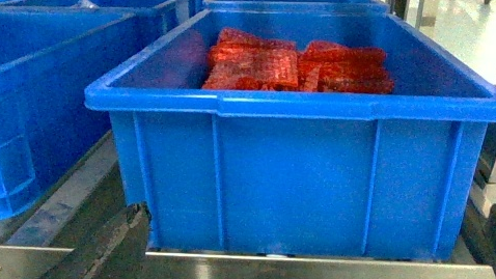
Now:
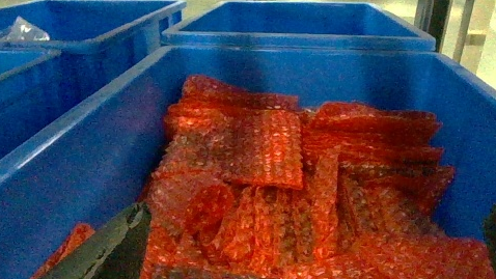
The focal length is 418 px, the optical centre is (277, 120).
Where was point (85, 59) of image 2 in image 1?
[148, 20]
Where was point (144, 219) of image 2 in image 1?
on the gripper
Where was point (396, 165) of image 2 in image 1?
[357, 79]
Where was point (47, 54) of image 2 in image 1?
[125, 15]
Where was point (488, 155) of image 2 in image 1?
[408, 64]
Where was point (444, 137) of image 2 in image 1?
[390, 64]
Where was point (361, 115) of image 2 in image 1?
[335, 49]
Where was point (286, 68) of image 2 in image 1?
[287, 25]
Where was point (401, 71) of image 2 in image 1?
[365, 26]
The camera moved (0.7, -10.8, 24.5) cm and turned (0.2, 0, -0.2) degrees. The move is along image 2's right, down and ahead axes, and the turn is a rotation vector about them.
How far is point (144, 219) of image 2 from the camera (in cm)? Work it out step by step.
In image 1: it moves with the camera, so can't triangulate
Depth: about 9.7 cm
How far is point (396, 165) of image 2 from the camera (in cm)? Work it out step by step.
In image 1: (357, 79)
Lens distortion: small
With the camera's turn undone = (357, 79) rotated by (-0.2, 0, 0.2) degrees = (357, 81)
Shift in y = 81 - 165 = -84 px
Pixels from centre = 81 - 120 = -39 px
Depth = (focal length * move down - pixels from centre * move ahead) / shift = (418 * (-10.8) - (-39) * 24.5) / (-84) = (-4514.4 - (-955.5)) / (-84) = -3558.9 / (-84) = 42.4 cm
